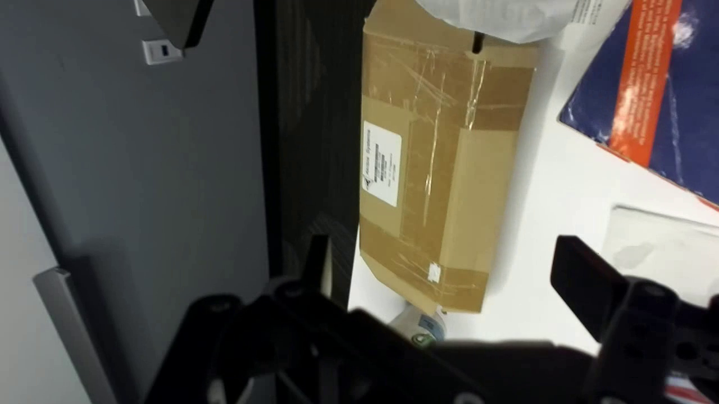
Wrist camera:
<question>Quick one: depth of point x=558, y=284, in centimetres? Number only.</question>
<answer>15</answer>
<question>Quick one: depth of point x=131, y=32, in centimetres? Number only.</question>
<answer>119</answer>
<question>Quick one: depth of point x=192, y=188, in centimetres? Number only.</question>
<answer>156</answer>
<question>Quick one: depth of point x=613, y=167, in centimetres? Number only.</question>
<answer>32</answer>
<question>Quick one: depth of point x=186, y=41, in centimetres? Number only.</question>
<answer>39</answer>
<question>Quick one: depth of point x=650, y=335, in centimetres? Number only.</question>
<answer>9</answer>
